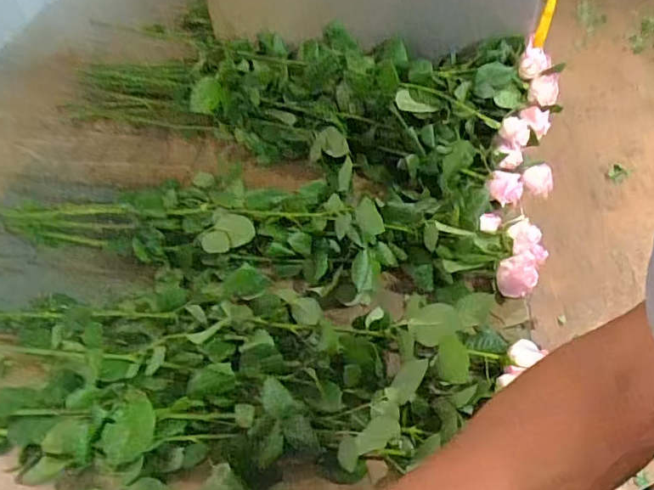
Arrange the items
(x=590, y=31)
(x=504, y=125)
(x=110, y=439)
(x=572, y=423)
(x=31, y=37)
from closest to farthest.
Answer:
1. (x=572, y=423)
2. (x=110, y=439)
3. (x=504, y=125)
4. (x=31, y=37)
5. (x=590, y=31)

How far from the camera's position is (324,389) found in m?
0.572

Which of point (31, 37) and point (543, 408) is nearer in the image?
point (543, 408)

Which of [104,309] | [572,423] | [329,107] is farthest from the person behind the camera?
[329,107]

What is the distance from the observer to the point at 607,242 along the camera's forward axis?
62.08 inches

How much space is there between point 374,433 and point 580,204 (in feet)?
4.667

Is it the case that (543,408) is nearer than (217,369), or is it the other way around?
(543,408)

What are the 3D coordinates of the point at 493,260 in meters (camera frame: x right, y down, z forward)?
(0.215, 0.020, 0.683)

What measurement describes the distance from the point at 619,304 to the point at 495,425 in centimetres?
129.3

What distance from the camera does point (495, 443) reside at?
1.144 feet

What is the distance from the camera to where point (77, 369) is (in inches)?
24.45

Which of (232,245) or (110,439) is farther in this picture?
(232,245)

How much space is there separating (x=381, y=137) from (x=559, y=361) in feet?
1.693

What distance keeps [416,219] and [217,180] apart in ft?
1.043

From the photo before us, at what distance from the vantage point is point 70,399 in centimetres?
58.2

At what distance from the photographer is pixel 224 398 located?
57.1 cm

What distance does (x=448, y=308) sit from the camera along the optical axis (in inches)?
22.42

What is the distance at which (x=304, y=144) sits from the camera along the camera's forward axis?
84.8cm

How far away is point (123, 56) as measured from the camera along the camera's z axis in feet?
3.507

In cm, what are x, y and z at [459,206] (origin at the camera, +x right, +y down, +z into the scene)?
(17.0, -4.8, 68.2)

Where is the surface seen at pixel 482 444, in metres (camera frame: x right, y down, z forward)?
(0.105, 0.134, 0.354)

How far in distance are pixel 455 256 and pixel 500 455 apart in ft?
1.170

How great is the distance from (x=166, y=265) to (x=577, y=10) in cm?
224.6
